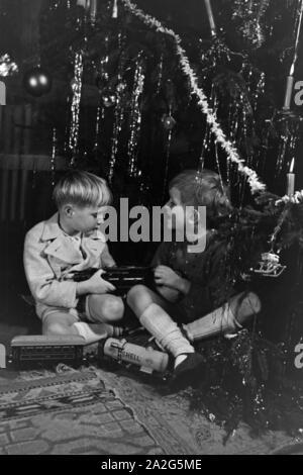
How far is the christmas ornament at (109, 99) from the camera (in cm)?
273.4
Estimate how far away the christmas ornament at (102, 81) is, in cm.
271.9
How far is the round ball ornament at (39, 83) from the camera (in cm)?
260.4
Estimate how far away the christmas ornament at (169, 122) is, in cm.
283.4
